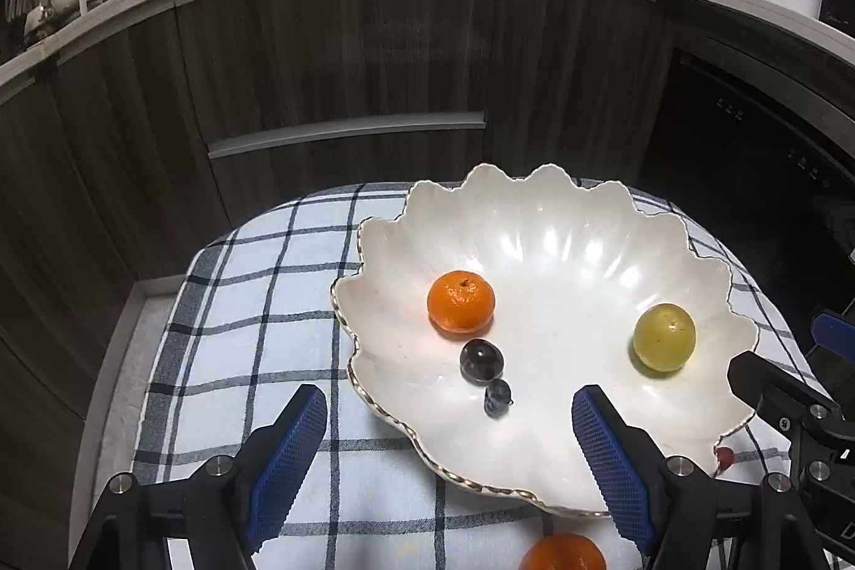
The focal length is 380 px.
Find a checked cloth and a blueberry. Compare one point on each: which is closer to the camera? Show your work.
Checked cloth: at (368, 551), depth ≈ 17.0 cm
Blueberry: at (482, 363), depth ≈ 23.2 cm
Compare the depths: 17.0 < 23.2
Closer to the camera: checked cloth
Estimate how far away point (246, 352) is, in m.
0.252
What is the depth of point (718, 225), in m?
0.606
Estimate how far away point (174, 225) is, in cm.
73.6
